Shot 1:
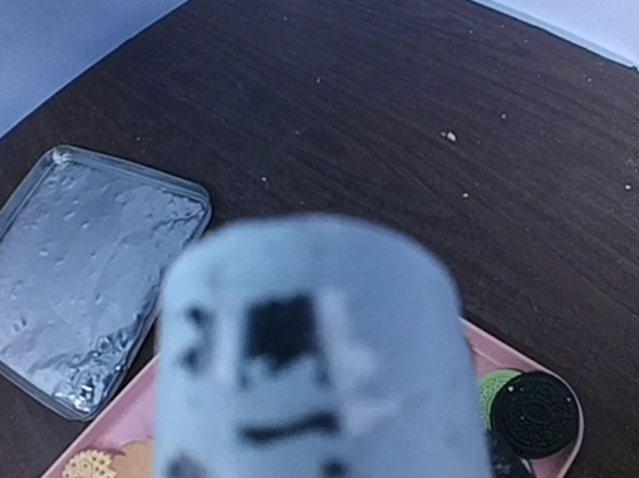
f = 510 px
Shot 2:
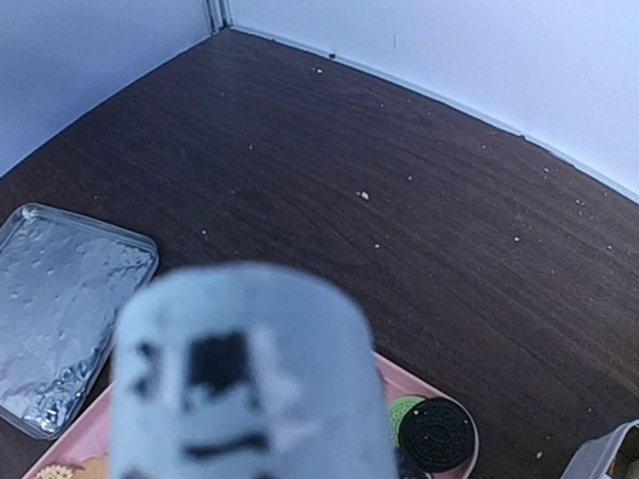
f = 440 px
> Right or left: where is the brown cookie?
Left
